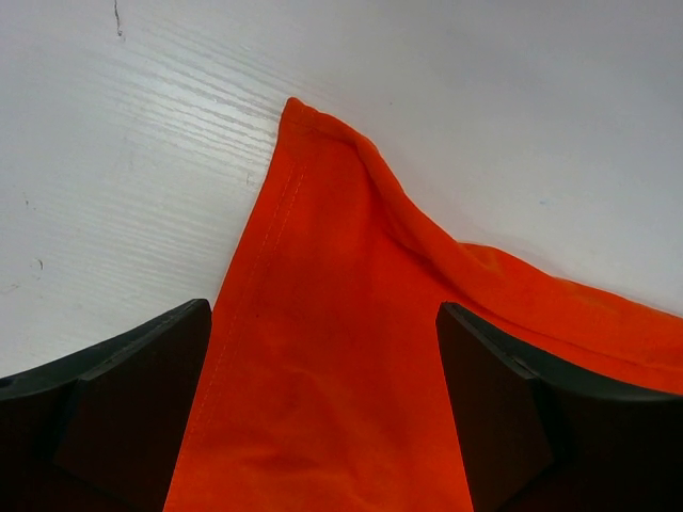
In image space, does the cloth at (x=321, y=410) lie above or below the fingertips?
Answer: below
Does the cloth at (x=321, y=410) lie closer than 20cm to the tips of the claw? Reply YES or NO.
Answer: YES
